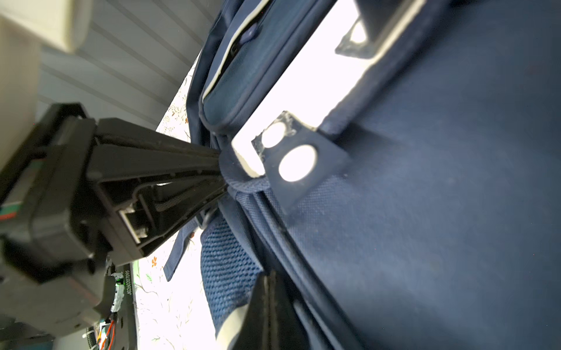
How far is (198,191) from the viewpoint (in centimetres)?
13.4

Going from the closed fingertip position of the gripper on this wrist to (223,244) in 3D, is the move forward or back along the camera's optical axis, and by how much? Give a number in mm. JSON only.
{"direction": "forward", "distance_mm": 38}

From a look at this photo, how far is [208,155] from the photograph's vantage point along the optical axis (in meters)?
0.123

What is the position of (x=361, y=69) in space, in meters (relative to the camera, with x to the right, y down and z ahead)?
(0.031, -0.032, 0.067)

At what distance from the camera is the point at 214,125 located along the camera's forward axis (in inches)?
5.72

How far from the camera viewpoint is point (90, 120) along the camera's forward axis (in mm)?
105

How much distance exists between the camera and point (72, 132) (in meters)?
0.098

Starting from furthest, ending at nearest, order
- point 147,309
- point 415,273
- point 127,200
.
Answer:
point 147,309
point 127,200
point 415,273

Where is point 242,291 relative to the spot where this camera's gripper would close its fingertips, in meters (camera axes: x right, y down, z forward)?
(-0.015, 0.013, 0.016)

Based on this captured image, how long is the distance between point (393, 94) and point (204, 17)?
0.546 metres

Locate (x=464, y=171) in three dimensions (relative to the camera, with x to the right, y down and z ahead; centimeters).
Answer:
(5.2, 0.0, 5.3)

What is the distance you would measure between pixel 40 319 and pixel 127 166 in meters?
0.065

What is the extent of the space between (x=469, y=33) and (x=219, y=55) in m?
0.187

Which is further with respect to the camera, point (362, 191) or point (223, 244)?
point (223, 244)

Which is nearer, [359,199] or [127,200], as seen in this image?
[359,199]

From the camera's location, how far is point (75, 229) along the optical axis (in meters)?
0.069

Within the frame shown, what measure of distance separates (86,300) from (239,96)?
0.411 ft

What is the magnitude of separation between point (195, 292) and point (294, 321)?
0.205 m

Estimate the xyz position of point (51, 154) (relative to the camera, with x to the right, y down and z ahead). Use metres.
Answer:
(-0.094, -0.006, 0.085)

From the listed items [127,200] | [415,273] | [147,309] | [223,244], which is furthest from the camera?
[147,309]

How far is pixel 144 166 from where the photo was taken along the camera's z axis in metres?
0.094

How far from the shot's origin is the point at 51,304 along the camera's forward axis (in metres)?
0.078

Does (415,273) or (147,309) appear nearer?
(415,273)

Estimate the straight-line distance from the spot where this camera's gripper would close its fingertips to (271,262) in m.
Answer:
0.009

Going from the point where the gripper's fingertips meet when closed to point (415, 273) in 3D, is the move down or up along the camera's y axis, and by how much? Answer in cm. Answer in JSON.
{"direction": "up", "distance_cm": 2.1}

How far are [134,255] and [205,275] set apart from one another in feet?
0.145

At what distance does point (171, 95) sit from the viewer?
50.8 cm
